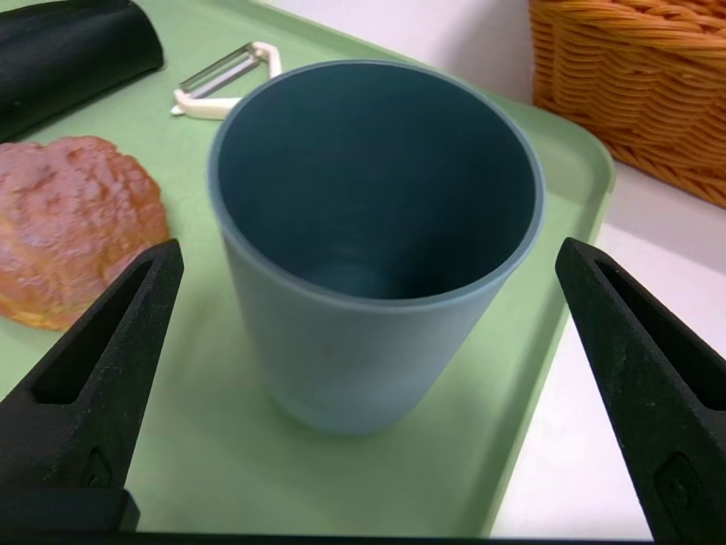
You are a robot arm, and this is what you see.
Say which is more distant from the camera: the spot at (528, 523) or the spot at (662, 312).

The spot at (528, 523)

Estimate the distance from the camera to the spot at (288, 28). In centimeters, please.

29.9 cm

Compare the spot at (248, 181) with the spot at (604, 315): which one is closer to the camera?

The spot at (604, 315)

